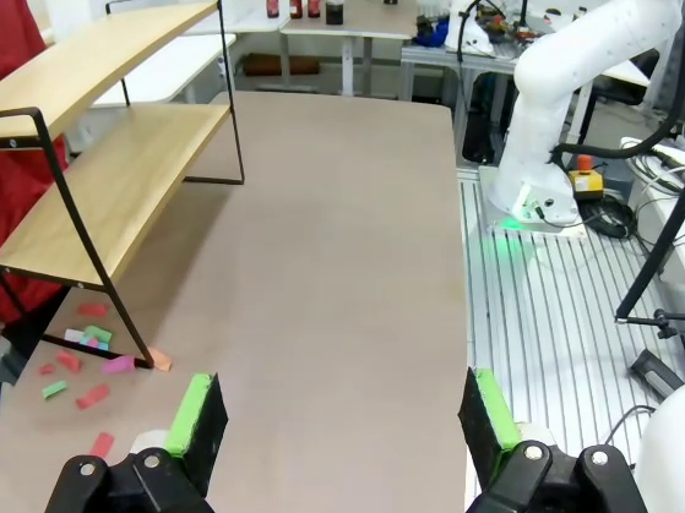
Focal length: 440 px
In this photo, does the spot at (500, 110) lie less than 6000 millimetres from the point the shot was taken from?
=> yes
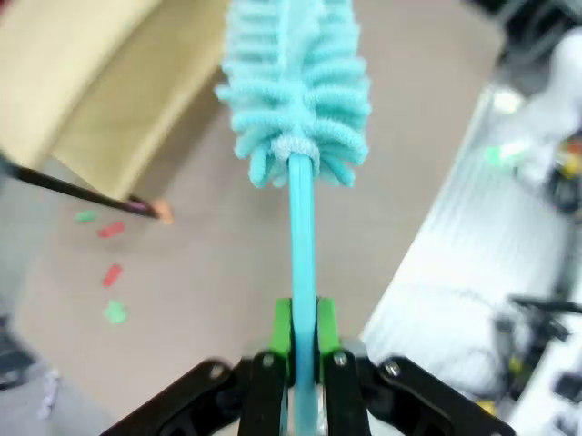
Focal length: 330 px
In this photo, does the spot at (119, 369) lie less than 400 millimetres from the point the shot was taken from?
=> no
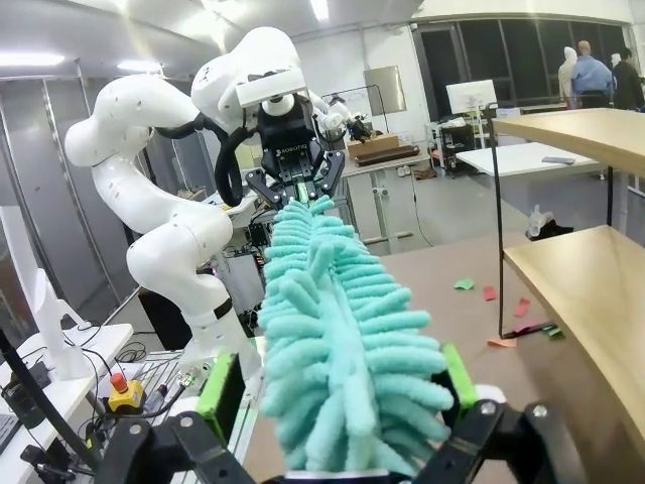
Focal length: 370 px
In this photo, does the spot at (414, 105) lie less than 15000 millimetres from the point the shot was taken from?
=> yes
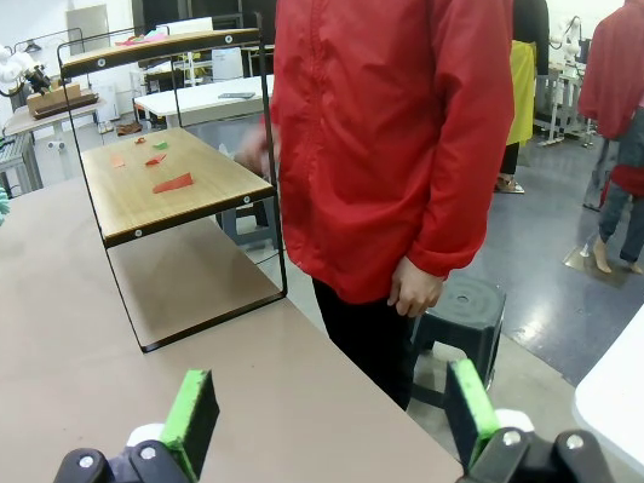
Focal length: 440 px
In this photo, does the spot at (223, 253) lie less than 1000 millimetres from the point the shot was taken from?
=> yes
